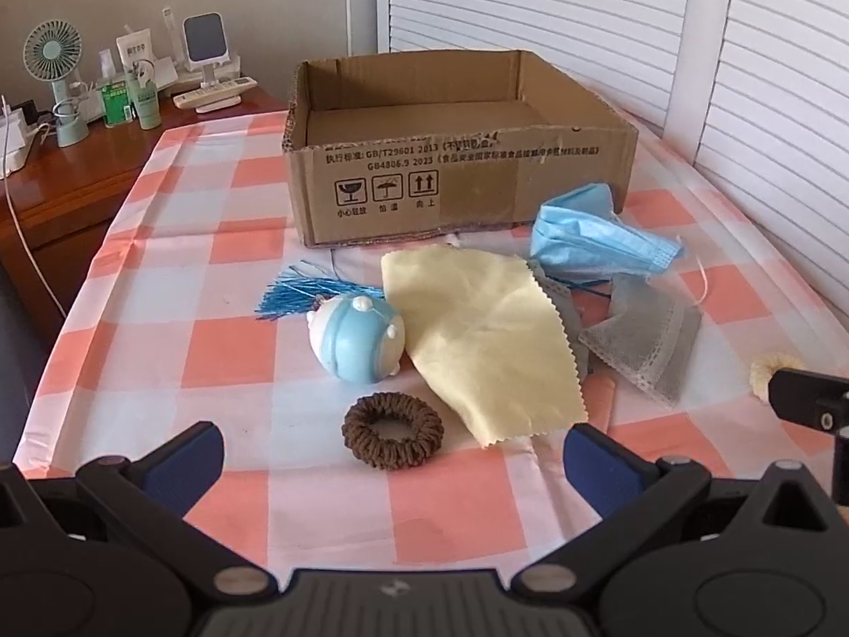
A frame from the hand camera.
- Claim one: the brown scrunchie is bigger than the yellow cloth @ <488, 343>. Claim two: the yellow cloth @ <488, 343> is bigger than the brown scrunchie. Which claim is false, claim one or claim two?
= claim one
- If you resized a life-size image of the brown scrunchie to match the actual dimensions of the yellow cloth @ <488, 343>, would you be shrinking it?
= no
